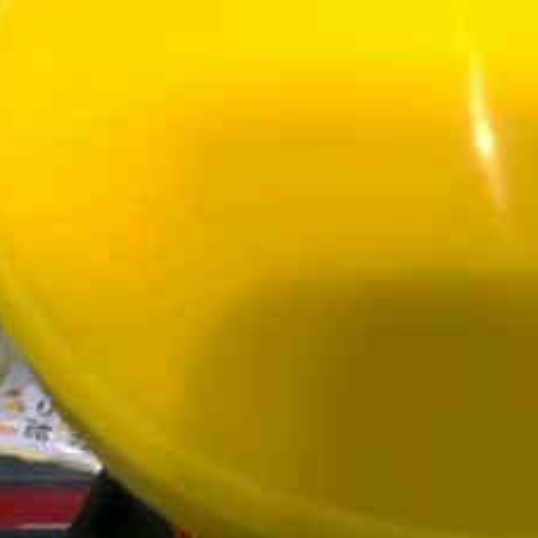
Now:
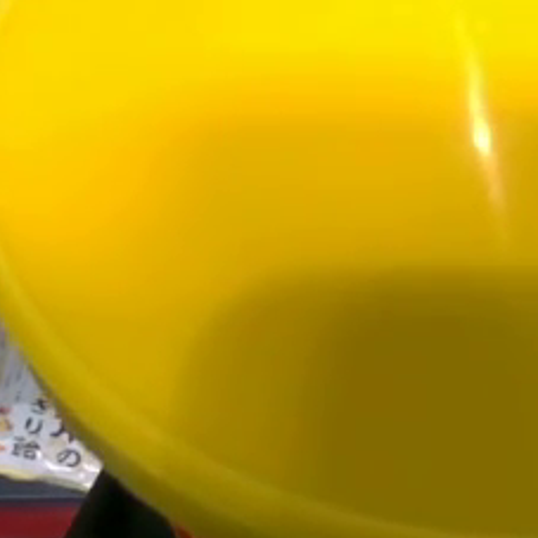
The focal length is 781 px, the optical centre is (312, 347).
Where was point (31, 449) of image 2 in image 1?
[44, 430]
